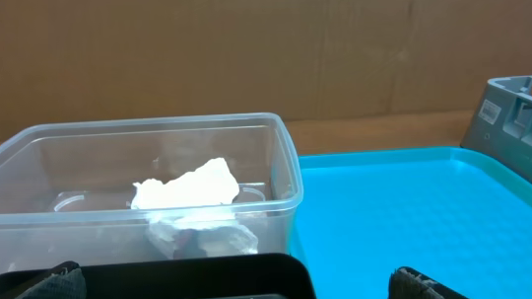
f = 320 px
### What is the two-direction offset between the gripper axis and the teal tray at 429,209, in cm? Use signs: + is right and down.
[22.3, 13.6]

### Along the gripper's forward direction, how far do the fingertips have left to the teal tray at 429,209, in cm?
24.2

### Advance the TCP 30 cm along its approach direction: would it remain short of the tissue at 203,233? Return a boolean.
false

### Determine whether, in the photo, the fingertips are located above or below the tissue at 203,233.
below

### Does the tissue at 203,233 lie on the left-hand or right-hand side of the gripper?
left

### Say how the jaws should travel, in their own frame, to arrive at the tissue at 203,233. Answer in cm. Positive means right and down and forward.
[-2.7, 8.8, 13.6]

